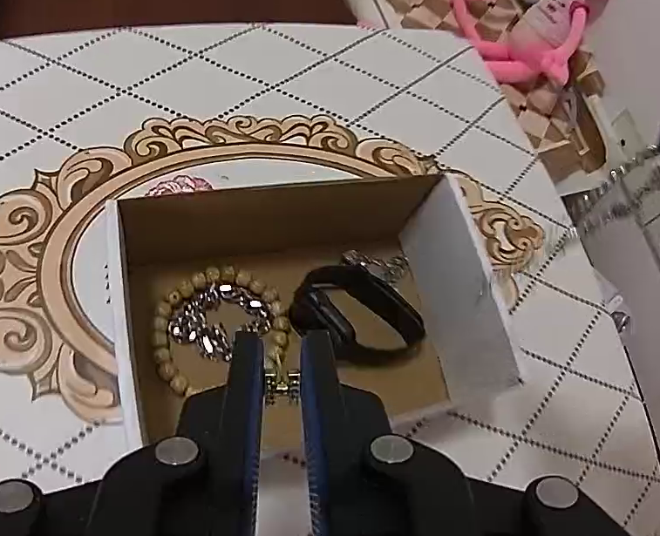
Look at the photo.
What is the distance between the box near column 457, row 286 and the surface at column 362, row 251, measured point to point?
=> about 6.6 cm
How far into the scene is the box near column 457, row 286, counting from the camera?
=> about 28.6 cm
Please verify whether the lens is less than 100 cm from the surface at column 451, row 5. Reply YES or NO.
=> YES
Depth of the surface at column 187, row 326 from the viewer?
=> about 27.5 cm
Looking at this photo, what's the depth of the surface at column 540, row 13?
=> about 74.1 cm
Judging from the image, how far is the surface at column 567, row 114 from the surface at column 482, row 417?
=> about 68.7 cm
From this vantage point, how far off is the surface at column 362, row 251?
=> about 32.5 cm
